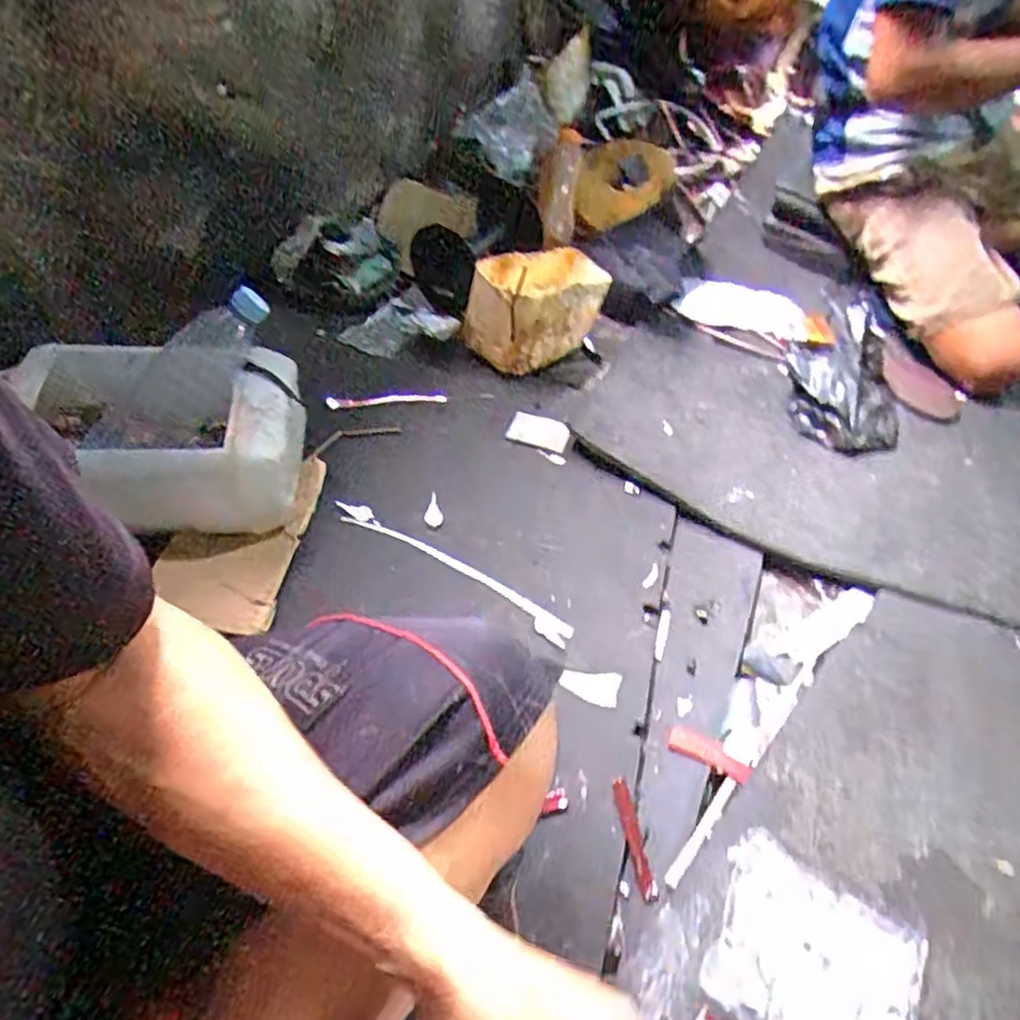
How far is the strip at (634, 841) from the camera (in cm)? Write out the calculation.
Edge pixels: (617, 779), (651, 902)
Real size ≈ 9.9 cm
Size in pixels = √((651 - 617)² + (902 - 779)²) = 128 px
Focal length ≈ 690 px
Distance = focal length · real size / size in pixels = 690 · 9.9 / 128 = 53.4 cm
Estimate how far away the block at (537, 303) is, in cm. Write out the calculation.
Edge pixels: (465, 310), (600, 309)
Real size ≈ 18.0 cm
Size in pixels = √((600 - 465)² + (310 - 309)²) = 135 px
Distance = focal length · real size / size in pixels = 690 · 18.0 / 135 = 92.0 cm
